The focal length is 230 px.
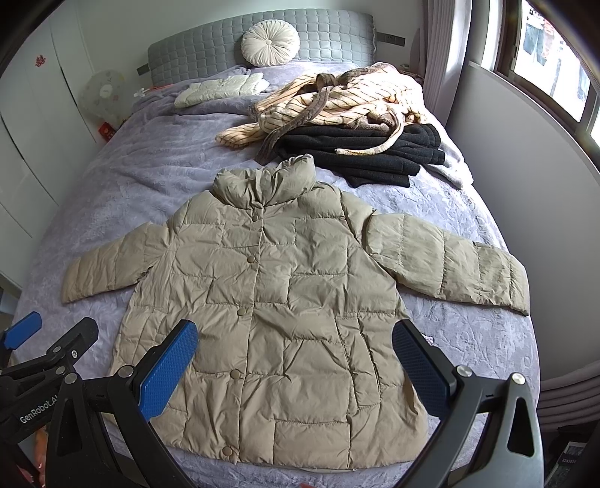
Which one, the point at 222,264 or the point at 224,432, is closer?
the point at 224,432

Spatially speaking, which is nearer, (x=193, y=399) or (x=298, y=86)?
(x=193, y=399)

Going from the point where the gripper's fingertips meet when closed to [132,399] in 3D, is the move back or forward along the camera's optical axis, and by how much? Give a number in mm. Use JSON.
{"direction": "back", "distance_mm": 77}

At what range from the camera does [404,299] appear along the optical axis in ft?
1.232

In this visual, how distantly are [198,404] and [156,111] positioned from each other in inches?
58.59

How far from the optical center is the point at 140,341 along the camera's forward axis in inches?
13.01

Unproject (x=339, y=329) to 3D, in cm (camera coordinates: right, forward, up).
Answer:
(6.9, 33.9, -11.4)

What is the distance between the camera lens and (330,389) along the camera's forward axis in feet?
0.924

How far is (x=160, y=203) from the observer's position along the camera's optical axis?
60.1 cm

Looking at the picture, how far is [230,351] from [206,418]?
4.65 inches

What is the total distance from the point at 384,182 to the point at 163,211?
0.600 m

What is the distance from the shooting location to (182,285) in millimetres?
393

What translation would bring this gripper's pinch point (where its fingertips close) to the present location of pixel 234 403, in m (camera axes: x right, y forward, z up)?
(-0.087, 0.145, -0.176)

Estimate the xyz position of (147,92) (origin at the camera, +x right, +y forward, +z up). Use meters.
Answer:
(-1.141, 1.184, 1.259)

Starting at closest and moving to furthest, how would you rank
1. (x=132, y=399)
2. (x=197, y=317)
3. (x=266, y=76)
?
(x=132, y=399)
(x=197, y=317)
(x=266, y=76)

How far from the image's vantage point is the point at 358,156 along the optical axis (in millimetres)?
522

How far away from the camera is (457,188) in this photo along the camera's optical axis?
506 millimetres

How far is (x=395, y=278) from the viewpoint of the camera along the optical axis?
1.269ft

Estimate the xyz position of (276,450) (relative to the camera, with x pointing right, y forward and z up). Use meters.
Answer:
(-0.025, 0.231, -0.266)

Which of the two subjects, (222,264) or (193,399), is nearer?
(193,399)

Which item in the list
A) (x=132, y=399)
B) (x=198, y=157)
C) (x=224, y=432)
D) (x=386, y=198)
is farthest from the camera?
(x=198, y=157)

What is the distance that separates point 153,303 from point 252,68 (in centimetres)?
148.5

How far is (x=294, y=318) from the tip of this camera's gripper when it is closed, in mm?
228

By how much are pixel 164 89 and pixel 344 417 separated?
190.8 cm

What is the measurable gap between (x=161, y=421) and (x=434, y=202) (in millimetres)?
724

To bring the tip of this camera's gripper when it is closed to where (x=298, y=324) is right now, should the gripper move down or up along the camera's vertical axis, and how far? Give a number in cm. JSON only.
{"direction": "down", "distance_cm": 7.0}

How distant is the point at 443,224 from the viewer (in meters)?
0.450
